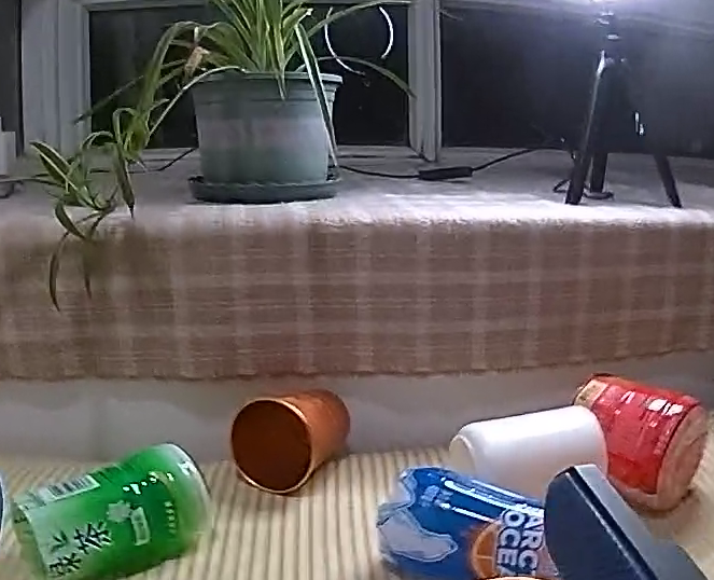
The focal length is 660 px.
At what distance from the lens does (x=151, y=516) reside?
0.369 meters

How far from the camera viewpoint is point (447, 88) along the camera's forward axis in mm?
1273

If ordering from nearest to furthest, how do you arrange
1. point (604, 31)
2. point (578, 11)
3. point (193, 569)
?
point (193, 569) < point (604, 31) < point (578, 11)

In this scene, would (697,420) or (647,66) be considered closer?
(697,420)

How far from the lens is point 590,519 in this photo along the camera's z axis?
9.6 cm

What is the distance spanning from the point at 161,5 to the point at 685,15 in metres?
1.156

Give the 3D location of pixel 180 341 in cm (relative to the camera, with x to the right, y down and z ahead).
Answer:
(-14.0, 4.1, 51.5)

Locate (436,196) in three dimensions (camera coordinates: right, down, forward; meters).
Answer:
(0.078, -0.090, 0.636)

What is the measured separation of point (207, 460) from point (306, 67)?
1.186 ft

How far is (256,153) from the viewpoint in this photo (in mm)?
586

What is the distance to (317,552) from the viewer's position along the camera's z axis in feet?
1.337

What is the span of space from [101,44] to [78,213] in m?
0.847

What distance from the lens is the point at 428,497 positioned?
0.371m

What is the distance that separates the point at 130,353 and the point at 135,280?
2.39 inches

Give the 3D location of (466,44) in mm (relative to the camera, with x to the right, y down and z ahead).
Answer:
(231, -488, 1261)

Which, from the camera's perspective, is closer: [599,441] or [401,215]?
[599,441]

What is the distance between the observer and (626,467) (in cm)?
43.5

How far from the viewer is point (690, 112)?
1.395 m

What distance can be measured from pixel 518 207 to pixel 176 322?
0.313 m

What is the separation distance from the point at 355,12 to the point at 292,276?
882 millimetres

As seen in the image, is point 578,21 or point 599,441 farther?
point 578,21

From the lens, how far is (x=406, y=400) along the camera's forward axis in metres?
0.557

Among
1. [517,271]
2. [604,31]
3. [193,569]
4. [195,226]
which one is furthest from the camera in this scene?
[604,31]
